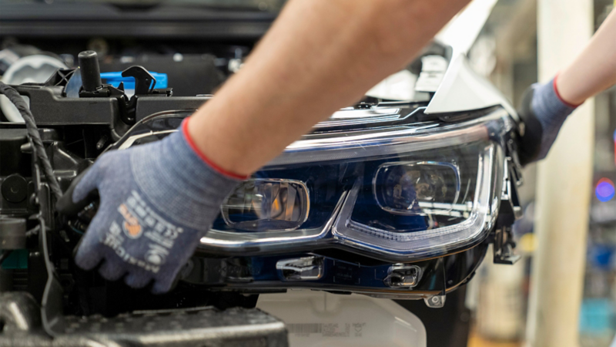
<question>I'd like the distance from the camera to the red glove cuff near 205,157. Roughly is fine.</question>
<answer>680 millimetres</answer>
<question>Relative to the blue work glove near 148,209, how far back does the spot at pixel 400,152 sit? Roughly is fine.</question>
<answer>136 millimetres</answer>
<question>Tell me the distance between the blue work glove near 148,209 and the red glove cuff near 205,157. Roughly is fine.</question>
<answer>96 millimetres</answer>
